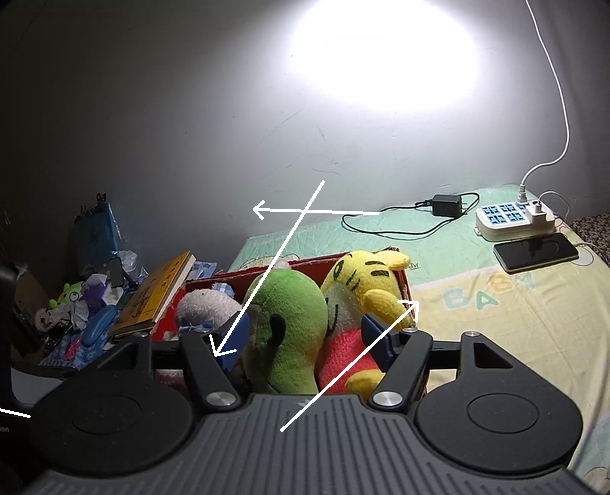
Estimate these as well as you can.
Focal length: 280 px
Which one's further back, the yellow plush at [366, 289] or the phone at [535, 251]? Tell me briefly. The phone sits farther back.
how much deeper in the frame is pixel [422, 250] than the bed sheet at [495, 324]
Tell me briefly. Looks like 19.2 cm.
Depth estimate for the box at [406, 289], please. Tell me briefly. It's about 24.6 cm away.
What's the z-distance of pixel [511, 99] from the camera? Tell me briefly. Depth: 49.0 cm.
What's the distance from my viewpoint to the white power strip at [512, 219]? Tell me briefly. Somewhere near 42.9 cm.
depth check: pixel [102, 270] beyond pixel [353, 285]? yes
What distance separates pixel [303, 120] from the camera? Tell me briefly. 60.1 cm from the camera.
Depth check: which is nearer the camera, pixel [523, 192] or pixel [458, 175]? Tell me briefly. The closer one is pixel [523, 192].
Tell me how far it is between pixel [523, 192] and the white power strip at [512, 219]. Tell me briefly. They're about 7.8 cm apart.
